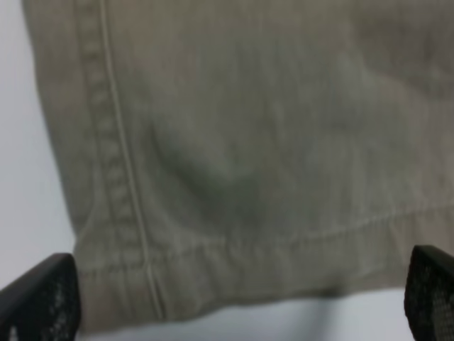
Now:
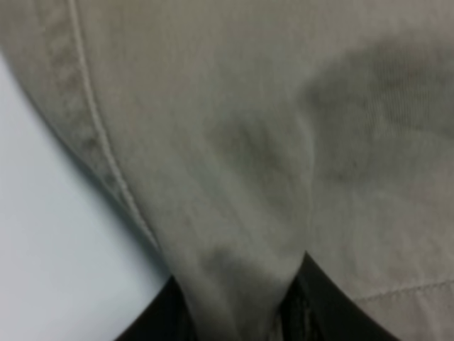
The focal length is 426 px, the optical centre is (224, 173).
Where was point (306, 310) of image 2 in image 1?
on the gripper
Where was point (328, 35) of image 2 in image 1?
out of view
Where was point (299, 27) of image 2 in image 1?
out of view
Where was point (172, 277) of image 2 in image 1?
on the gripper
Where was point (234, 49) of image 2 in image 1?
out of view
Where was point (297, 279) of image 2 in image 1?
on the gripper
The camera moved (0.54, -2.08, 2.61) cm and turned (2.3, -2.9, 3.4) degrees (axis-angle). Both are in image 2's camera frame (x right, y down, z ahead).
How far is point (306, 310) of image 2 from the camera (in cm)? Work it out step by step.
Match in image 1: it moves with the camera, so can't triangulate
Estimated depth ≈ 9.0 cm
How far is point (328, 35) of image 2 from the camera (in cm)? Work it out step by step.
Match in image 1: out of view, so can't triangulate
Estimated depth ≈ 13.1 cm
